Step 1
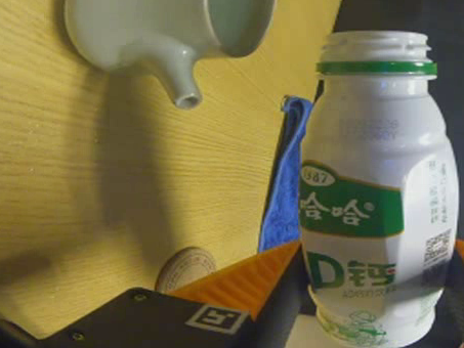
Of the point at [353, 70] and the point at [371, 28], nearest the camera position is the point at [353, 70].
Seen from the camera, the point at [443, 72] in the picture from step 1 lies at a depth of 57.1 centimetres.
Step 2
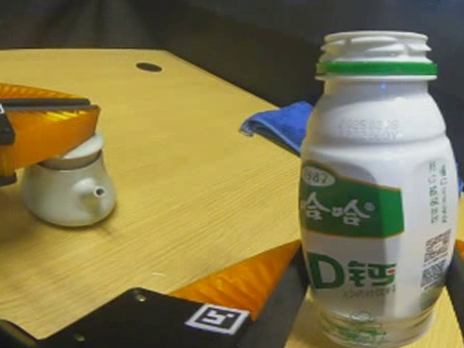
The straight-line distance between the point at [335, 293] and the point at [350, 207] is 4.5 centimetres.
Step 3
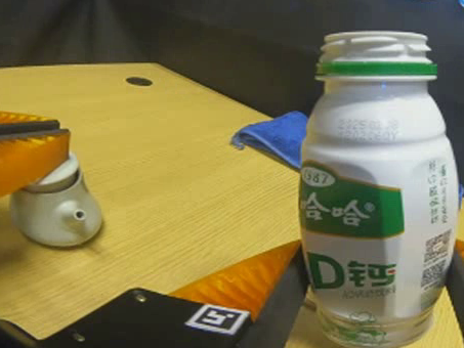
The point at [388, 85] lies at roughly 9.0 centimetres from the camera.
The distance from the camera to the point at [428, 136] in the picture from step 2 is 9.0 centimetres.
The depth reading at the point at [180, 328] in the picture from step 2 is 8.3 centimetres.
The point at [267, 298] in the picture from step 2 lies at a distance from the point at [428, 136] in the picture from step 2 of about 8.0 centimetres.
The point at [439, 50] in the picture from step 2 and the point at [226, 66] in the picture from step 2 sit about 47.4 centimetres from each other.
